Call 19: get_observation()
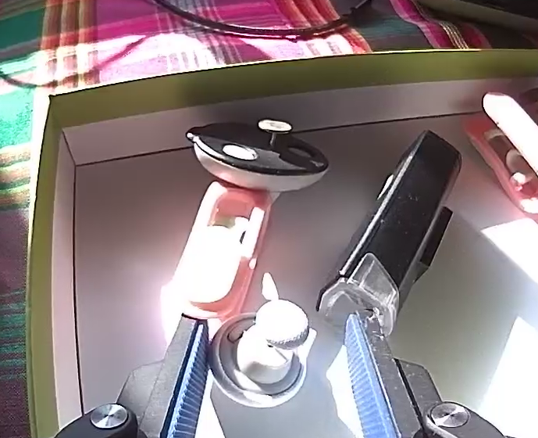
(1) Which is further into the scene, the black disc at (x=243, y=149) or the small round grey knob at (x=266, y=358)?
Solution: the black disc
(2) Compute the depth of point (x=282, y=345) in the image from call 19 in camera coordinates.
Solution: about 4.2 inches
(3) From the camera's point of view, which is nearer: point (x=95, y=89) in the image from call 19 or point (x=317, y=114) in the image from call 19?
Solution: point (x=95, y=89) in the image from call 19
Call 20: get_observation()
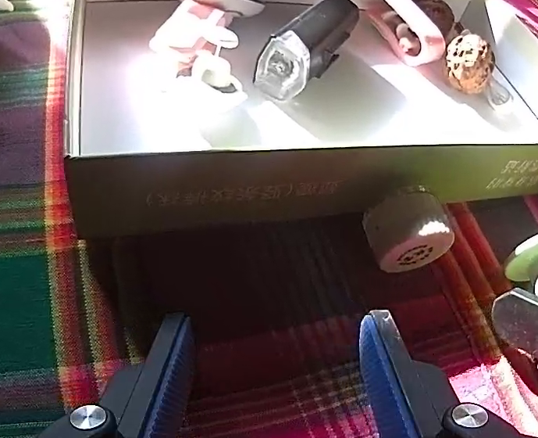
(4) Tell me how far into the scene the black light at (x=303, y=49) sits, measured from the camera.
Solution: about 7.1 inches
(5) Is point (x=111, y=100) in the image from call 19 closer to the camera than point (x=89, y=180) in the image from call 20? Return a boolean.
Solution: false
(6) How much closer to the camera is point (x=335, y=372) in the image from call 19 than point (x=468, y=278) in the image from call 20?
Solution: 1.4 inches
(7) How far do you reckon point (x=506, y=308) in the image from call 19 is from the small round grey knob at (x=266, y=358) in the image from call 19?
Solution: about 3.5 inches
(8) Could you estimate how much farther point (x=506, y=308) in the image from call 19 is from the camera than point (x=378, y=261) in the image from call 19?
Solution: about 0.9 inches
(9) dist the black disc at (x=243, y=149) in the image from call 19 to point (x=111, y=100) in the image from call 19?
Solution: about 1.9 inches
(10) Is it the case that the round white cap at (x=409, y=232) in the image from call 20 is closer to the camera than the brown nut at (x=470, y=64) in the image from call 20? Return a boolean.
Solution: true
